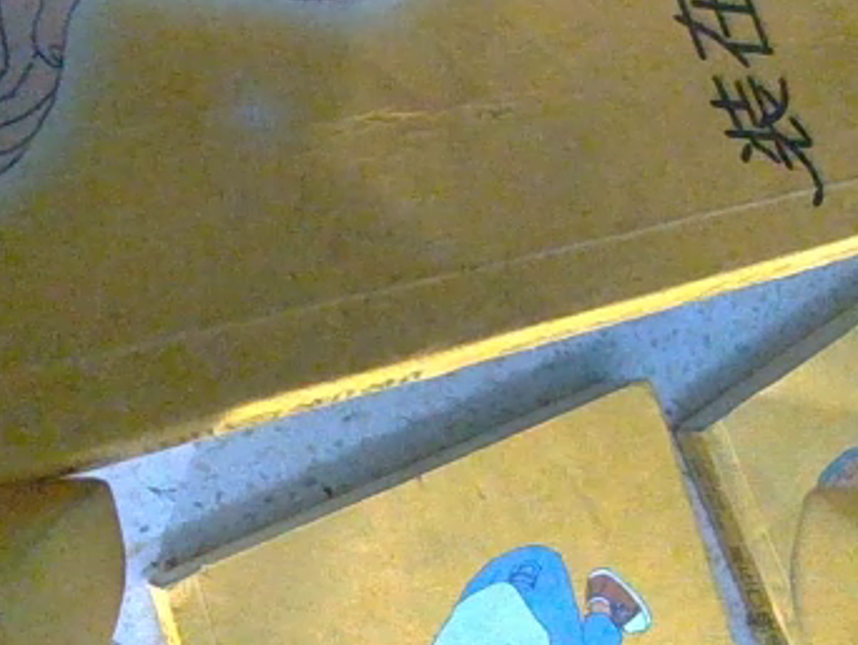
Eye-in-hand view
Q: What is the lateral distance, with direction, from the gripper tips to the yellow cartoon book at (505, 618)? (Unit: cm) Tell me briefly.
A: 1.3cm to the right, approximately.
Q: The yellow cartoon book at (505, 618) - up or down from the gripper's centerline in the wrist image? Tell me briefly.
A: Down, in its own frame.
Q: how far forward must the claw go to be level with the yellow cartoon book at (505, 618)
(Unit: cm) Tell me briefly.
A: That'd be 10.4cm.
